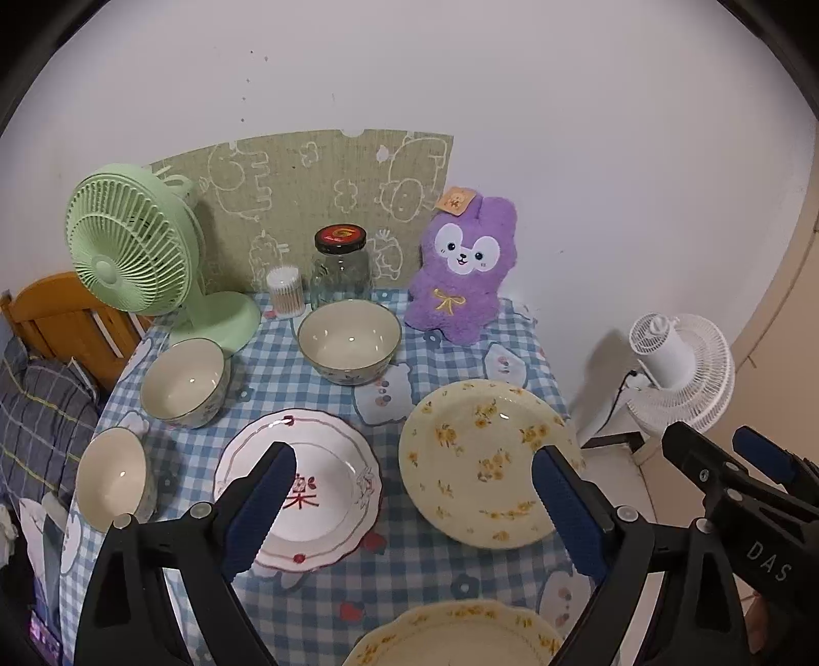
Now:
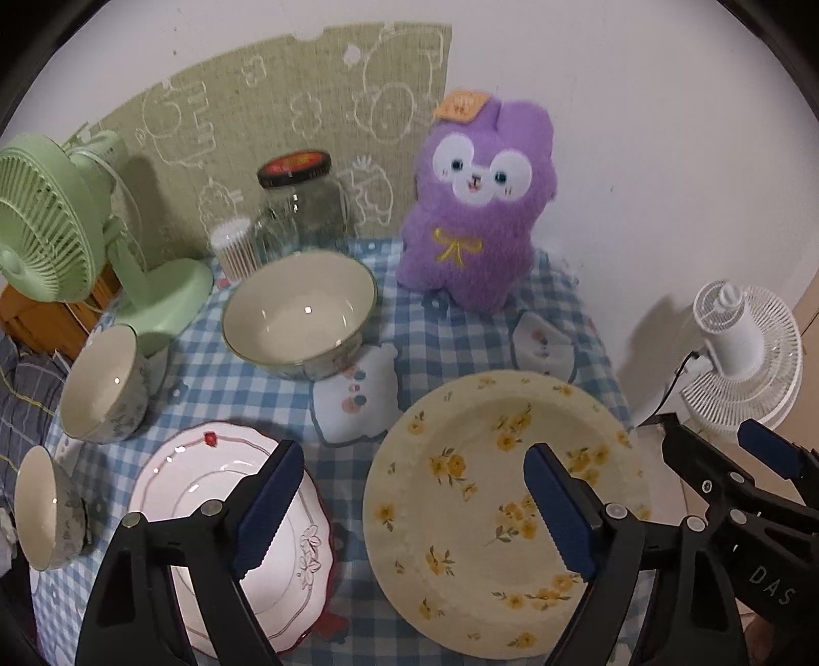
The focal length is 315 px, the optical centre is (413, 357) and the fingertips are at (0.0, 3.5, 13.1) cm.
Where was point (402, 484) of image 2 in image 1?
[421, 442]
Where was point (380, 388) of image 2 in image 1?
[399, 391]
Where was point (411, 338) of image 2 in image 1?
[418, 360]
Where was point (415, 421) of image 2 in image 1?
[426, 406]
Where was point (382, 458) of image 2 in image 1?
[408, 427]
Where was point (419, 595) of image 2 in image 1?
[435, 503]
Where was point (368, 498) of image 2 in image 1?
[402, 449]
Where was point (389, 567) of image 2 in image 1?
[416, 487]
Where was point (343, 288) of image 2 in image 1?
[377, 326]
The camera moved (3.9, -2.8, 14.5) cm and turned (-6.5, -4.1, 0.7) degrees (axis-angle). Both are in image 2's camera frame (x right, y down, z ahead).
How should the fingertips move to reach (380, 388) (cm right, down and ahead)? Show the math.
Match in image 1: (399, 391)
Lens distortion: small
Corrected for the turn = (399, 391) rotated by (6.5, 4.1, -0.7) degrees = (422, 355)
Disparity in x = 422 - 380 = 42 px
Pixels from centre = 422 - 413 = 9 px
Depth = (focal length * move right - pixels from centre * move ahead) / disparity = (315 * 3.9 - 9 * 14.5) / 42 = (1228.5 - 130.5) / 42 = 1098 / 42 = 26.1 cm
Right of the camera = (x - centre x) * depth / focal length = (380 - 413) * 26.1 / 315 = -2.7 cm
Down from the camera = (y - centre y) * depth / focal length = (388 - 357) * 26.1 / 315 = 2.6 cm
Offset = (right, down, depth) - fingertips = (-2.7, 2.6, 26.1) - (0.0, 3.5, 13.1) = (-2.7, -0.9, 13.0) cm
Between the fingers? no
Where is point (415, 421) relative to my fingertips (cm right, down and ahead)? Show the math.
Match in image 1: (426, 406)
Lens distortion: small
Corrected for the turn = (426, 406) rotated by (6.5, 4.1, -0.7) degrees = (449, 370)
Disparity in y = 370 - 421 = -51 px
Pixels from centre = 370 - 357 = 13 px
Depth = (focal length * move down - pixels from centre * move ahead) / disparity = (315 * (-2.8) - 13 * 14.5) / (-51) = (-882 - 188.5) / (-51) = -1070.5 / (-51) = 21.0 cm
Right of the camera = (x - centre x) * depth / focal length = (415 - 413) * 21.0 / 315 = 0.1 cm
Down from the camera = (y - centre y) * depth / focal length = (421 - 357) * 21.0 / 315 = 4.3 cm
Offset = (right, down, depth) - fingertips = (0.1, 4.3, 21.0) - (0.0, 3.5, 13.1) = (0.1, 0.8, 7.9) cm
Between the fingers? no
